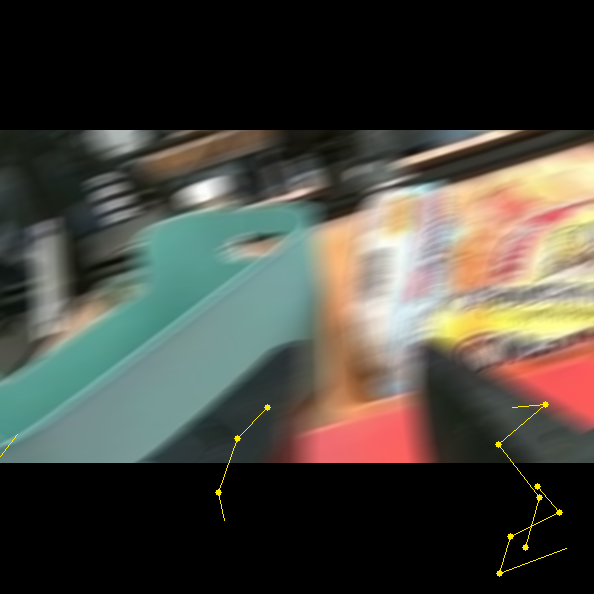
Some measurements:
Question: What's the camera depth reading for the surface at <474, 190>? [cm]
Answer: 69.6

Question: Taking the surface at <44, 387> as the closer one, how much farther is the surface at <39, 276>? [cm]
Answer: 34.0

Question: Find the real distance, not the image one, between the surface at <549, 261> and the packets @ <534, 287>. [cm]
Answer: 7.3

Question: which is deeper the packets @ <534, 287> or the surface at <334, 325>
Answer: surface at <334, 325>

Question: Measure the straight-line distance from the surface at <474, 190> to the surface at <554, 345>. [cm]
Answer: 46.9

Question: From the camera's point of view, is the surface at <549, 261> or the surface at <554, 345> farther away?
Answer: surface at <549, 261>

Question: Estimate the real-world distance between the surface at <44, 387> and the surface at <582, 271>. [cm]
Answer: 34.8

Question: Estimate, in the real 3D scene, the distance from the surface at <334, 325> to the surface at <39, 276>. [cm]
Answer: 49.5

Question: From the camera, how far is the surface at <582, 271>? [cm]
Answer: 29.6

